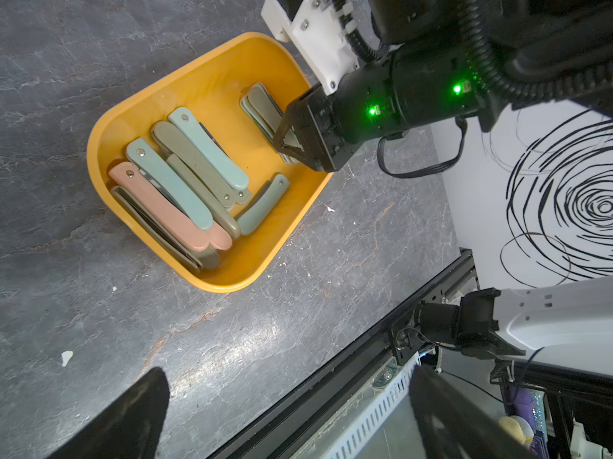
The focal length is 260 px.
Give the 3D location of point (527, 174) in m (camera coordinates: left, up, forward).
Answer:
(-0.473, 0.110, 0.593)

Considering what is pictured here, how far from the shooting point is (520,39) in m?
0.136

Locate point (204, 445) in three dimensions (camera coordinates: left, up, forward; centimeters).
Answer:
(9.9, -19.7, 24.0)

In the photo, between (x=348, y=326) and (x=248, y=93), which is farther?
(x=348, y=326)

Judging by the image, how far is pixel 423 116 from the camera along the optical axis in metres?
0.193

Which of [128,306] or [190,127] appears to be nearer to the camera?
[128,306]

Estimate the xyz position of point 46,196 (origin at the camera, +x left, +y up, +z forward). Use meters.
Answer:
(0.208, 0.025, 0.190)

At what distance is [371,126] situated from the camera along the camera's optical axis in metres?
0.216

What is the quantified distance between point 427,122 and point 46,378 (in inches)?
13.24

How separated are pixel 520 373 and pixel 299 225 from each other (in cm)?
68.5

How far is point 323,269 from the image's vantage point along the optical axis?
1.215ft

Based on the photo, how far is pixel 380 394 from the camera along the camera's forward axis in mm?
402

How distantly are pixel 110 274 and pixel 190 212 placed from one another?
8.4 cm

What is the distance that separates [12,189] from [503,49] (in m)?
0.333

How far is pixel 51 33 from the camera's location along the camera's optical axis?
205mm

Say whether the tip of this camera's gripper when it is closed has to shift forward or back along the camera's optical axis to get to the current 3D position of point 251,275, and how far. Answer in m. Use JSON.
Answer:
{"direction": "forward", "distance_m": 0.130}

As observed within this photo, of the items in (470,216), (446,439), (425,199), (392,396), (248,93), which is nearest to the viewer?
(446,439)

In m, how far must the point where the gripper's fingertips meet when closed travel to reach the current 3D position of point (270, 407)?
0.243

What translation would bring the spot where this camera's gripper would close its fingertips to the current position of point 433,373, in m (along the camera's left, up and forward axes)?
(-0.049, 0.007, -0.006)

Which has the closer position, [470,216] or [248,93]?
[248,93]

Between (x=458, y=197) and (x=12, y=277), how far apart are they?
803mm

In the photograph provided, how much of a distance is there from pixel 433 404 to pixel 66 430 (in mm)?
259

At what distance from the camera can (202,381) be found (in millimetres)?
246

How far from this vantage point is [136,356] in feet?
0.704

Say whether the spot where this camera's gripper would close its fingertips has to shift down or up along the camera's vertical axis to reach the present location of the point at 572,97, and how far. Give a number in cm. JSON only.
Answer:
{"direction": "up", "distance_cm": 11.3}

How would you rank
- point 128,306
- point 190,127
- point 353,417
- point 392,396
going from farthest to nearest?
1. point 392,396
2. point 353,417
3. point 190,127
4. point 128,306

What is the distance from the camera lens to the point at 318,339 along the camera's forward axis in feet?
1.139
